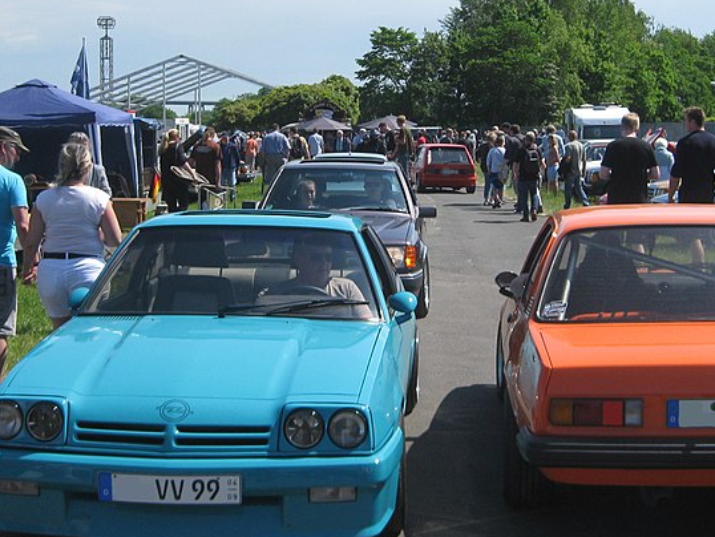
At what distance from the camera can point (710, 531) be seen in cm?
562

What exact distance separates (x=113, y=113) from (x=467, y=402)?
548 inches

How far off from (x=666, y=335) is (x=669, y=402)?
1.69 ft

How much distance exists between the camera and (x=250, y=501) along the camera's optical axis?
192 inches

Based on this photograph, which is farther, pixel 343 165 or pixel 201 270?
pixel 343 165

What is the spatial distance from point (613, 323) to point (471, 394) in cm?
296

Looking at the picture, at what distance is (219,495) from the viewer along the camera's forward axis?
189 inches

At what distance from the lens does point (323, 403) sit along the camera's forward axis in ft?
16.3

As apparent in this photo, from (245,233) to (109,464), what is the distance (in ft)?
6.51

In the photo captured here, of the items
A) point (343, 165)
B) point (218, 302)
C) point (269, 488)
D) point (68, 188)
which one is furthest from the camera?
point (343, 165)

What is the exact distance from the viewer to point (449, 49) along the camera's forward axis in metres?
74.1

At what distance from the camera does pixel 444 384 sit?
890 cm

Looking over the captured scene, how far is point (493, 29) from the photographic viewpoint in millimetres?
68391

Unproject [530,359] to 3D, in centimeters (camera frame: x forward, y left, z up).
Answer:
(557, -79, -41)

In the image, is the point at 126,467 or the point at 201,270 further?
the point at 201,270

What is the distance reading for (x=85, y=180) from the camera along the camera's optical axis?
7958mm

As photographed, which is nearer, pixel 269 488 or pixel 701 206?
pixel 269 488

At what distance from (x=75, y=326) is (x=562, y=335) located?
92.0 inches

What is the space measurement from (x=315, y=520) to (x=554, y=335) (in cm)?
145

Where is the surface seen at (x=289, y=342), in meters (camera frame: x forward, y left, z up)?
(5.66, 0.31, -0.33)

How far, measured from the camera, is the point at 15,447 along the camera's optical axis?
16.5 feet

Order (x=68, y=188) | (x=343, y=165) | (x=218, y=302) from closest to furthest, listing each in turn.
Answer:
1. (x=218, y=302)
2. (x=68, y=188)
3. (x=343, y=165)

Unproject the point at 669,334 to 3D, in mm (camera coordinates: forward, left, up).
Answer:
(5492, -1399, -296)
